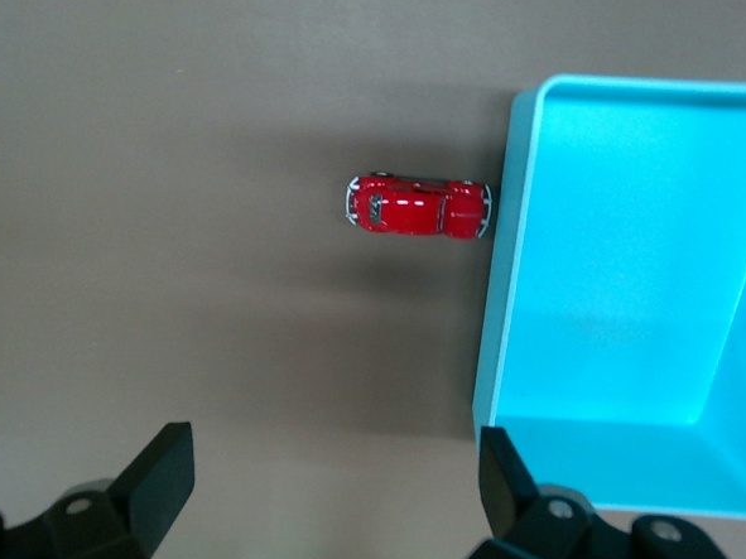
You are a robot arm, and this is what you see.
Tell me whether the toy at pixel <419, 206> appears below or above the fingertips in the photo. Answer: above
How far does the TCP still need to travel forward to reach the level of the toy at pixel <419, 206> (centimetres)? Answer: 22 cm
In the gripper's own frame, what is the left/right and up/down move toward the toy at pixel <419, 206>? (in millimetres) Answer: 48 mm right and 76 mm up
